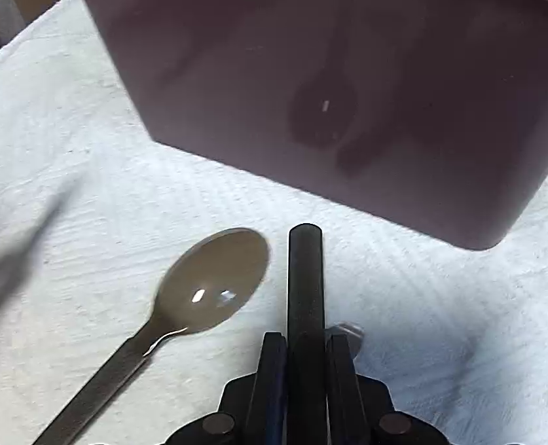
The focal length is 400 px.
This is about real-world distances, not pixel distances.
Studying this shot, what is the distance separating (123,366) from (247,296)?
0.174 feet

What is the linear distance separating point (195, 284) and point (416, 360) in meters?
0.08

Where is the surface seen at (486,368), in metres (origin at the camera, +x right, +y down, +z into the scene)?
(0.071, 0.049, 0.115)

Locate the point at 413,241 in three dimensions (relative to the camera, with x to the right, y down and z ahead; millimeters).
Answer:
(52, 7, 146)

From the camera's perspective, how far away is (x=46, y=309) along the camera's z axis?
0.15 metres

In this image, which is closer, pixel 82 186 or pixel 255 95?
pixel 255 95

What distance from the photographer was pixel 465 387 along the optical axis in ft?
0.37

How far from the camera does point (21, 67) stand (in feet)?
0.91

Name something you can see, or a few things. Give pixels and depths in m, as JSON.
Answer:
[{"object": "black-handled spoon", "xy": [306, 295], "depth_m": 0.135}]

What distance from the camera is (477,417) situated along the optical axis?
0.11 meters

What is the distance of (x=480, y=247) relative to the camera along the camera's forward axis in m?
0.14

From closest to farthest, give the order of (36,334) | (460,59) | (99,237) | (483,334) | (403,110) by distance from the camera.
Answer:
(460,59) → (403,110) → (483,334) → (36,334) → (99,237)

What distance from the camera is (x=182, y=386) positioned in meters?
0.13

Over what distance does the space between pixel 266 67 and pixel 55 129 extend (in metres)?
0.17

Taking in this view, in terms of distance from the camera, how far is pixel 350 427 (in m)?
0.08

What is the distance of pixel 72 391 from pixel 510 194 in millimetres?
166

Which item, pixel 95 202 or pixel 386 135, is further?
pixel 95 202

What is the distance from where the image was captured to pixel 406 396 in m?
0.12
